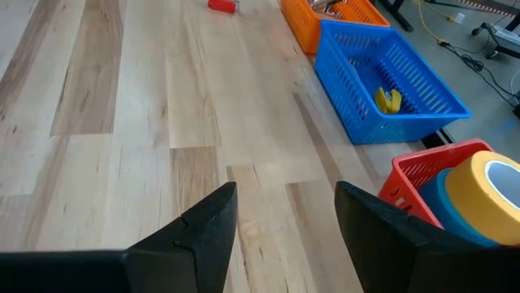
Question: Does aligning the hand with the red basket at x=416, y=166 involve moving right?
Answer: yes

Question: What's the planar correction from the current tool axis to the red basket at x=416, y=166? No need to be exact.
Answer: right by 11 centimeters, down by 3 centimeters

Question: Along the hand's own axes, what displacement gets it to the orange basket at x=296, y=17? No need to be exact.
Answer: right by 3 centimeters, up by 10 centimeters, forward by 31 centimeters

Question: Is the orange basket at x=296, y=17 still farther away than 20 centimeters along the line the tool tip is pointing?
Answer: yes

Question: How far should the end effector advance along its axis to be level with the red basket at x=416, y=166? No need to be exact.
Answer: 10 centimeters

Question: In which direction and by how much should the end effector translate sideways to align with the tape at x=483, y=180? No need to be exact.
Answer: right by 13 centimeters

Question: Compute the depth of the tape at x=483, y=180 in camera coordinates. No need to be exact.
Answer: 17 centimeters

